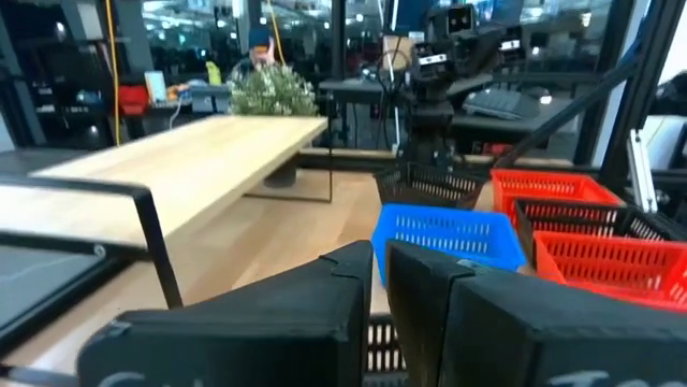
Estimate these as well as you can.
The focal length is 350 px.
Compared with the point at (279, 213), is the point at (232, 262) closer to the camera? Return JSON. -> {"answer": true}
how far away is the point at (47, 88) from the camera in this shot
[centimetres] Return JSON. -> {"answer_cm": 215.4}
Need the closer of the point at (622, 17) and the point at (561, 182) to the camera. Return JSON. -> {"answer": "point at (561, 182)"}
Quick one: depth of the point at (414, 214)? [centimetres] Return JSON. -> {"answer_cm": 46.3}
